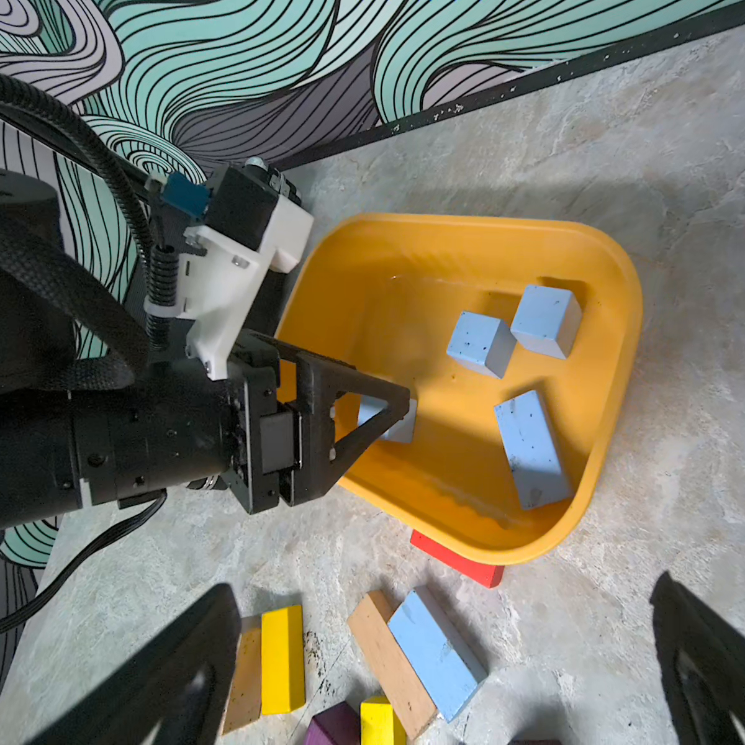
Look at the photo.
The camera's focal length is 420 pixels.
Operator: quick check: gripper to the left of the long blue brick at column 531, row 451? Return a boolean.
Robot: True
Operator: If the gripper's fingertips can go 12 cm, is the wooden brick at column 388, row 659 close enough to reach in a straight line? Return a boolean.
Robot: False
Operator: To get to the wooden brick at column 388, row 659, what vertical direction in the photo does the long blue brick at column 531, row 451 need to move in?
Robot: Down.
